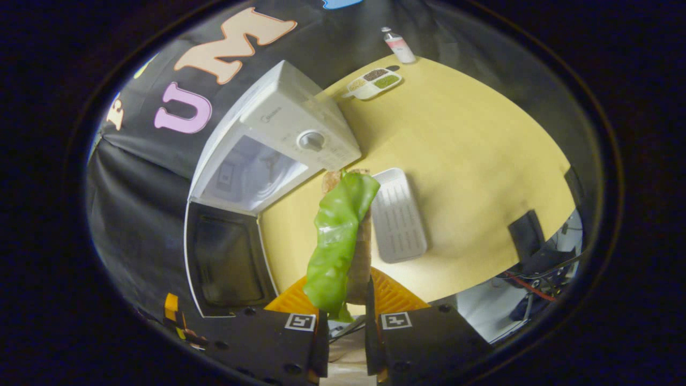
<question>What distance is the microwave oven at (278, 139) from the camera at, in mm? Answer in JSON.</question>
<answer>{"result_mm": 243}</answer>
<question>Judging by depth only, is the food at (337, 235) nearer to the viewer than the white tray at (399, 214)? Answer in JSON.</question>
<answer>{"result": true}</answer>
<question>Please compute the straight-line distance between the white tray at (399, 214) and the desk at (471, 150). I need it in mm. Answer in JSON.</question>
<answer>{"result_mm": 191}</answer>
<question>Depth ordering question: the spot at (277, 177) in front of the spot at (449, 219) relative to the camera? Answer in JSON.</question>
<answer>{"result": false}</answer>
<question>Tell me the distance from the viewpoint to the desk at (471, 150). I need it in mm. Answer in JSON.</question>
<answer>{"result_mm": 230}</answer>
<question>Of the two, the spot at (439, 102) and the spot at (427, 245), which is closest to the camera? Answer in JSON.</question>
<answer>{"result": "spot at (427, 245)"}</answer>
